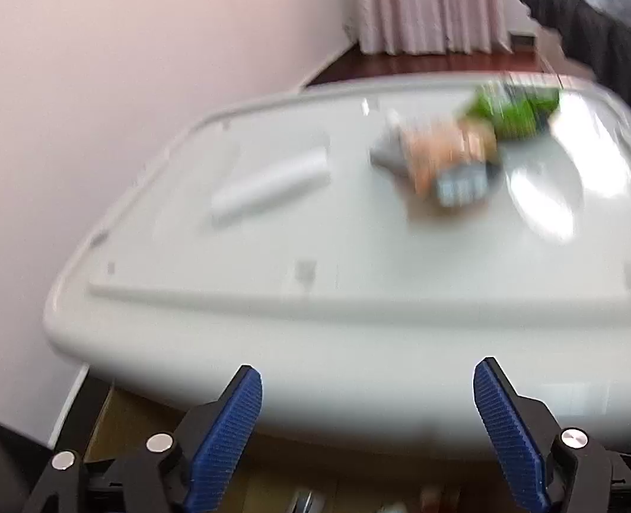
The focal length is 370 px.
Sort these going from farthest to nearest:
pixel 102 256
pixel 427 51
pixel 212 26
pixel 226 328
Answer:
1. pixel 427 51
2. pixel 212 26
3. pixel 102 256
4. pixel 226 328

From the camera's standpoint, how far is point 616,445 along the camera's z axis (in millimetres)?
121

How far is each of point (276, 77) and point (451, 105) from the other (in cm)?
102.0

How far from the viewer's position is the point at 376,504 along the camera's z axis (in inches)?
15.47

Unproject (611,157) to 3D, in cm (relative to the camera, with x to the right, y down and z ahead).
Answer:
(27.0, -9.9, 25.0)

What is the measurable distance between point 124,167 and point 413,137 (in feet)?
2.246

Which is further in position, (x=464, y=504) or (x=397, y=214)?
(x=464, y=504)

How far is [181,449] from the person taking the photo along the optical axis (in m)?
0.072

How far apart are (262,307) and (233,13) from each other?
1091 mm

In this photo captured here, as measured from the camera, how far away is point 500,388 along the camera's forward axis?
3.34 inches

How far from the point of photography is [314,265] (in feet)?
0.828

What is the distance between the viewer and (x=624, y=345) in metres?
0.139

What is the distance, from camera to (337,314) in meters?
0.218

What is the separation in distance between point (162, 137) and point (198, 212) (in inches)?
22.86

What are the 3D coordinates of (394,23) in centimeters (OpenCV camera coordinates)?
(36.5, -123.9, 161.7)

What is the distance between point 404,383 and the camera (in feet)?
0.552

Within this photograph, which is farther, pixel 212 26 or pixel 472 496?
pixel 212 26

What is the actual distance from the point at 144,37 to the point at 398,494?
3.340 ft

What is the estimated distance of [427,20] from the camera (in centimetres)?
152.8

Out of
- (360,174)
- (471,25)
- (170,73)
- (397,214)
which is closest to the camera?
(397,214)

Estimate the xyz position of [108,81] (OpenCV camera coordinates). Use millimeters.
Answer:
(-459, -375, 630)

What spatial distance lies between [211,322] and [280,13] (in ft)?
4.393
